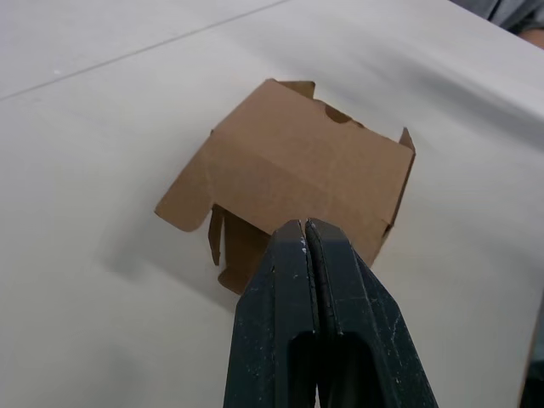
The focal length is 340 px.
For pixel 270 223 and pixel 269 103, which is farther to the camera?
pixel 269 103

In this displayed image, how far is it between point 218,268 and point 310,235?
0.13m

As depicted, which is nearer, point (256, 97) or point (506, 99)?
point (256, 97)

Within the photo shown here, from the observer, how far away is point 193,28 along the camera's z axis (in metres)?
0.38

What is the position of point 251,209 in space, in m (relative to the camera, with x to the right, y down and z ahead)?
(-0.009, 0.003, 0.145)

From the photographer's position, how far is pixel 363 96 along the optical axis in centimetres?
36.1

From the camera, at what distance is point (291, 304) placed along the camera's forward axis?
0.06 metres

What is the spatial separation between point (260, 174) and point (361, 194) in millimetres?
53

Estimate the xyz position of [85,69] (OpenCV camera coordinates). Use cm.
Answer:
(-17.1, -12.1, 30.4)

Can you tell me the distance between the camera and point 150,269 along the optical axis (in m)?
0.19

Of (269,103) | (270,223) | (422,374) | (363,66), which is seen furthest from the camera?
(363,66)

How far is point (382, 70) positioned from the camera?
1.330ft

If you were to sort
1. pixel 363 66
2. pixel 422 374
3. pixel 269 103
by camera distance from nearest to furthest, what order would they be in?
pixel 422 374, pixel 269 103, pixel 363 66

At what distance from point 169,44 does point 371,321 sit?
371 mm

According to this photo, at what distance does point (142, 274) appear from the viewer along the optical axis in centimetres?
19.1

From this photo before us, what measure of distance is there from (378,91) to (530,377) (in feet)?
0.95

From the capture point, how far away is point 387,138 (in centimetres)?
19.8

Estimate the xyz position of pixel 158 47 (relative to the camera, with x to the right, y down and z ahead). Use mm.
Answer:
(-118, -161, 347)

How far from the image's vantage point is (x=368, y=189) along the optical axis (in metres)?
0.17

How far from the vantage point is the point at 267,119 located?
6.90 inches

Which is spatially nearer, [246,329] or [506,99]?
[246,329]

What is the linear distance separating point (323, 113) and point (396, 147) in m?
0.05
